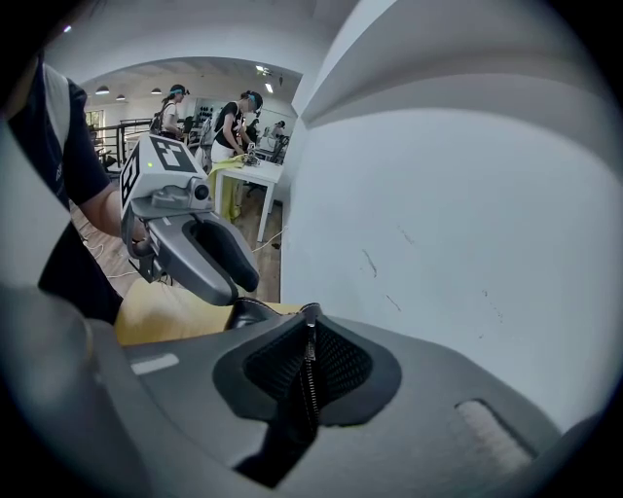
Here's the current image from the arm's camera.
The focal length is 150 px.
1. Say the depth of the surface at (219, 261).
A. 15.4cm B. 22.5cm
A.
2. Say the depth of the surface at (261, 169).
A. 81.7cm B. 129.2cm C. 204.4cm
B.
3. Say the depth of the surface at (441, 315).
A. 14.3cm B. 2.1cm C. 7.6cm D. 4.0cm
A.
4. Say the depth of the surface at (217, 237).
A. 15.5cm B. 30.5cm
A.
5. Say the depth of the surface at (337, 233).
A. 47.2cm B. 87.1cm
A.
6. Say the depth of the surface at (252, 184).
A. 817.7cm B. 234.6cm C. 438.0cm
B.
